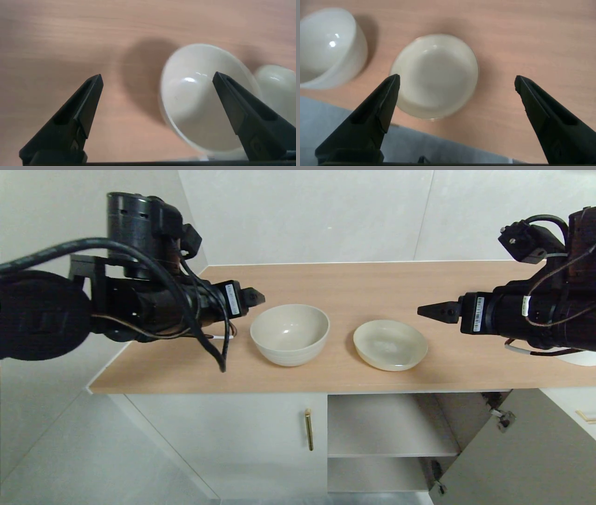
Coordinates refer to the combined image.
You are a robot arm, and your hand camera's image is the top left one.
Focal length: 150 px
| the spot at pixel x=108, y=108 depth from viewpoint | 18.5 centimetres. |
| range to the shallow cream dish at x=277, y=80 | 28.8 centimetres. |
| range the shallow cream dish at x=277, y=80 to the spot at pixel x=108, y=108 | 31.8 centimetres. |
